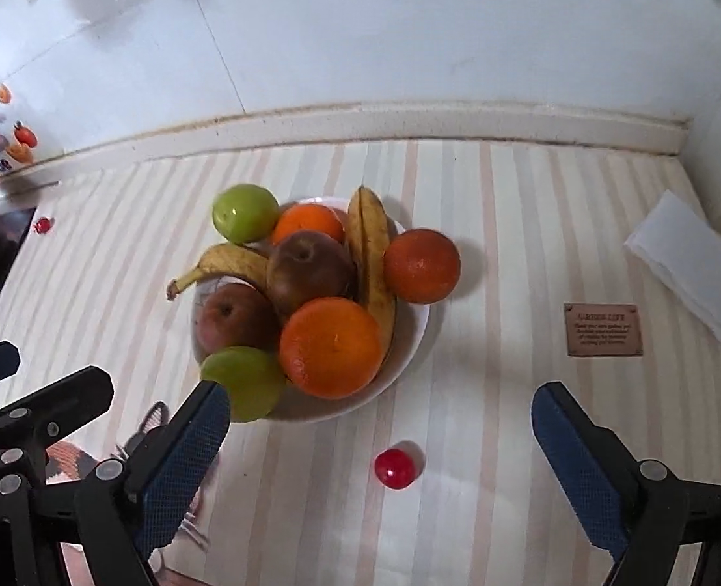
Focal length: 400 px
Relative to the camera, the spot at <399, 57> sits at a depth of 13.8 in.
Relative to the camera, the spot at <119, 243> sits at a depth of 17.2 in.
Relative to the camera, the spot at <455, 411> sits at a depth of 11.3 in.
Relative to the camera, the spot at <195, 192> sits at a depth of 17.7 in.
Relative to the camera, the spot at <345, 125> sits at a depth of 16.8 in.
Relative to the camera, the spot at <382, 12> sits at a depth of 12.0 in.
